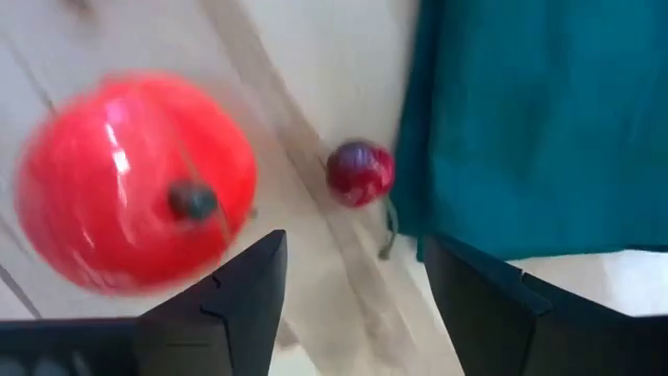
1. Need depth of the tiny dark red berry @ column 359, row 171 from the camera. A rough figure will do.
11cm.
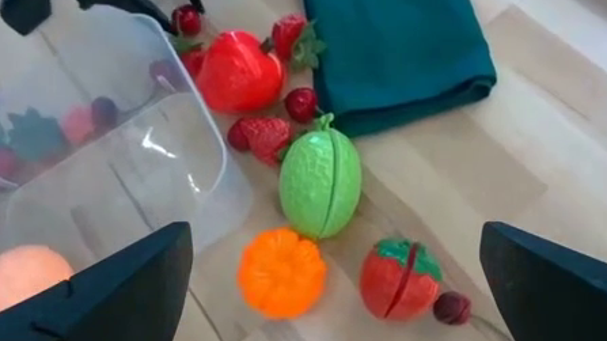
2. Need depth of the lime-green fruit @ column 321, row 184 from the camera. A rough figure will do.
26cm.
